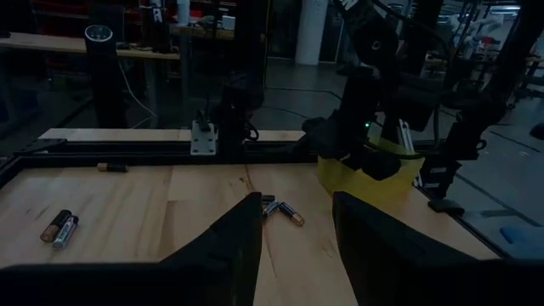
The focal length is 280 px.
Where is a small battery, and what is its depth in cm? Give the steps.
Pixel: (63, 238)
Endpoints: (56, 249), (75, 216)
Size in pixels = sqrt((75 - 56)**2 + (249 - 216)**2) = 38 px
Real size ~ 4.7 cm
Distance = focal length * real size / size in pixels = 280 * 4.7 / 38 = 34.6 cm
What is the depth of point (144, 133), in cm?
63.3
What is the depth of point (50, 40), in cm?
234.2
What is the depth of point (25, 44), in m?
2.113
